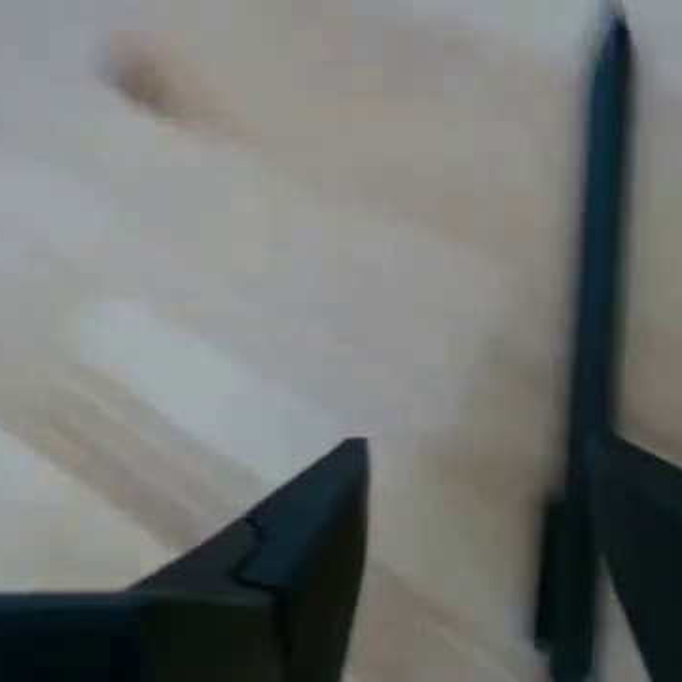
### Is the black pen located at (599, 285) to your left, gripper-wise?
(a) No
(b) Yes
(a)

### In its own camera frame, must the tool tip rise or drop to point straight at the black pen located at (599, 285)?
(a) up
(b) down
(a)

### What's the along-axis gap between the gripper tips and the black pen located at (599, 285)?
(a) 2.6 cm
(b) 1.6 cm
(a)

